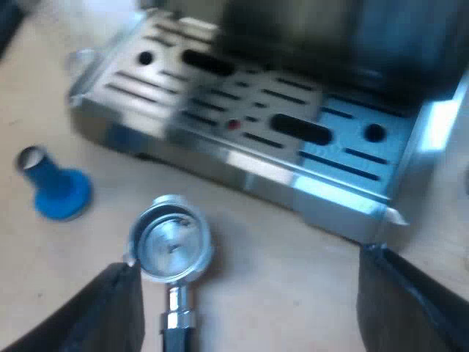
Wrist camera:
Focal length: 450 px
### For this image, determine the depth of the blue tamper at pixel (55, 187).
Depth: 39.7 cm.

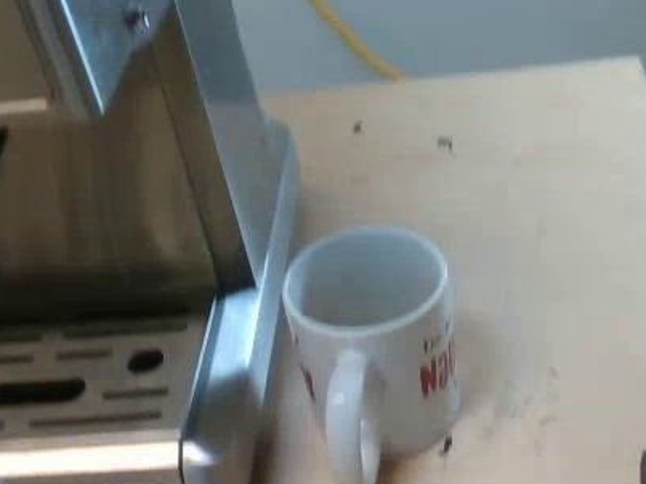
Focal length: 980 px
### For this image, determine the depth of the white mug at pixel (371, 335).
Depth: 45.1 cm.

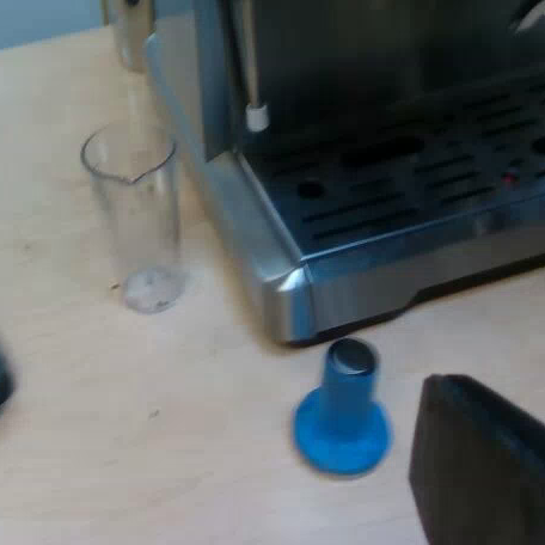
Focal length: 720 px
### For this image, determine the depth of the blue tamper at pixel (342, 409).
Depth: 35.1 cm.

